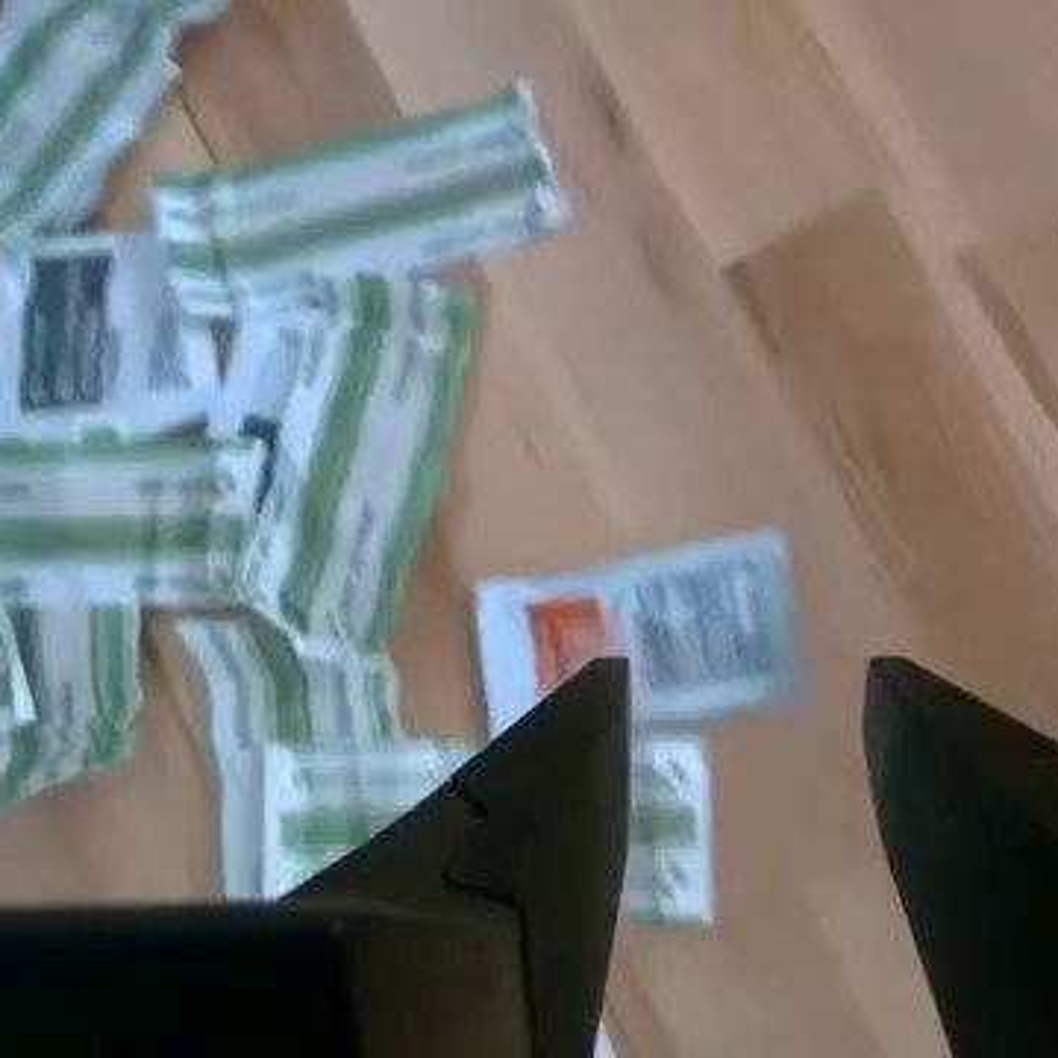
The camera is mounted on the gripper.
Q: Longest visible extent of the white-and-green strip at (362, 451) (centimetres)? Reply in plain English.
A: Roughly 8.0 cm.
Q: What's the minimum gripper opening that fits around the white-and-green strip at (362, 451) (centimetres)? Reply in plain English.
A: Around 3.7 cm, I'd say.
